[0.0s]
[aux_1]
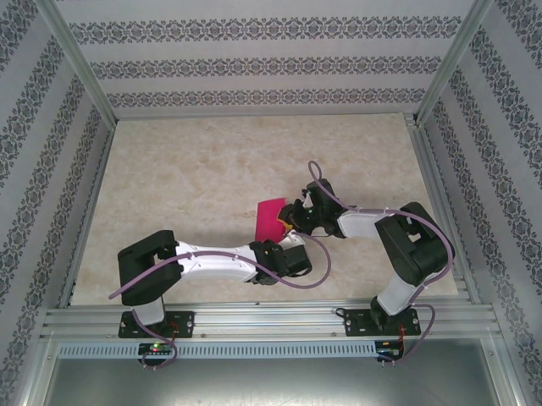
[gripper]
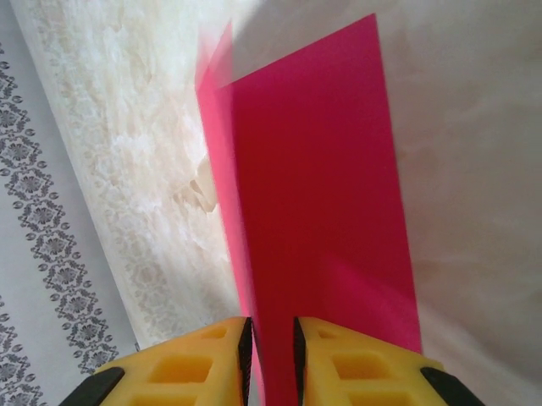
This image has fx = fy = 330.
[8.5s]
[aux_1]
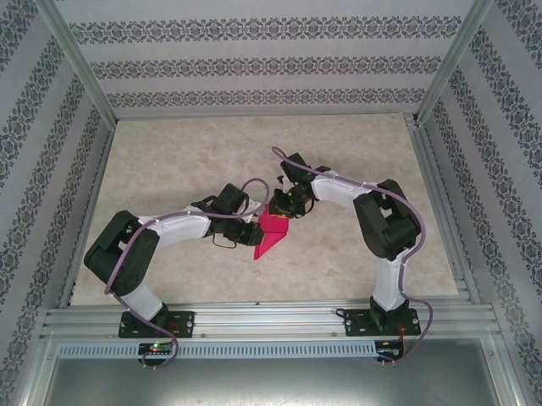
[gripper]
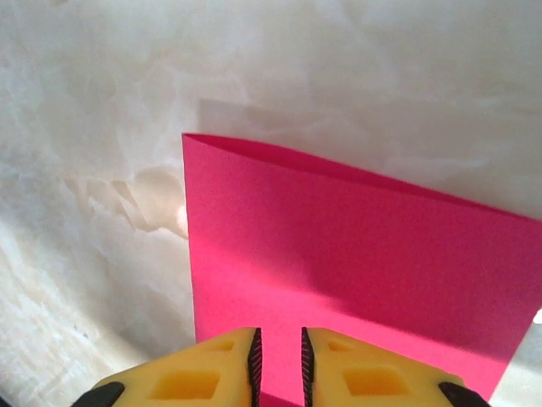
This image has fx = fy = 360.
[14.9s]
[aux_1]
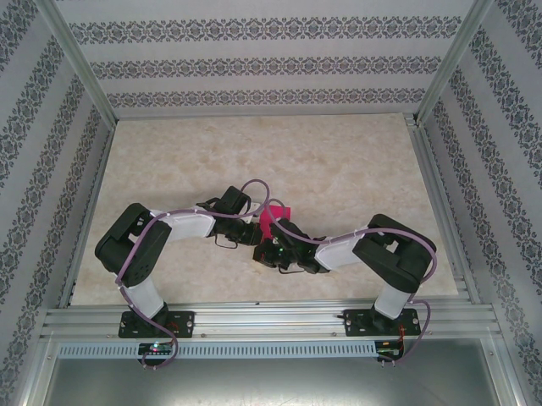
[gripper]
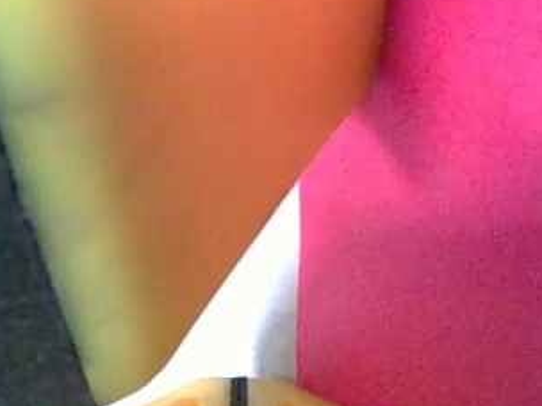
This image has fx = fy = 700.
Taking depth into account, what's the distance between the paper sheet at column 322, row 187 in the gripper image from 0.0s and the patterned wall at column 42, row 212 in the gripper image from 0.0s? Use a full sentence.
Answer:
The distance from the paper sheet at column 322, row 187 in the gripper image from 0.0s to the patterned wall at column 42, row 212 in the gripper image from 0.0s is 654 millimeters.
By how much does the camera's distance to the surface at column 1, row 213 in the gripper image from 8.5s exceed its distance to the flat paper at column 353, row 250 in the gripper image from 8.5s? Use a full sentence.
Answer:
The camera's distance to the surface at column 1, row 213 in the gripper image from 8.5s is greater than its distance to the flat paper at column 353, row 250 in the gripper image from 8.5s by 126 millimeters.
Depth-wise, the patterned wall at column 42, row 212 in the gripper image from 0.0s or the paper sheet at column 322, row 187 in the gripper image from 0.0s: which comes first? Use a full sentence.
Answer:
Comparing the patterned wall at column 42, row 212 in the gripper image from 0.0s with the paper sheet at column 322, row 187 in the gripper image from 0.0s, the nearer to the camera is the paper sheet.
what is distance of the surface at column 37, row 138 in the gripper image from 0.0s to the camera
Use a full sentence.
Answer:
The distance between the lens and the surface at column 37, row 138 in the gripper image from 0.0s is 597 millimeters.
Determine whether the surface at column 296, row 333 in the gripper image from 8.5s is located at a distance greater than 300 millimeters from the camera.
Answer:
Nope.
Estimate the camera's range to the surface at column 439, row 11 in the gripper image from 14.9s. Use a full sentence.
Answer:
Looking through the camera, the surface at column 439, row 11 in the gripper image from 14.9s is about 61 millimeters away.
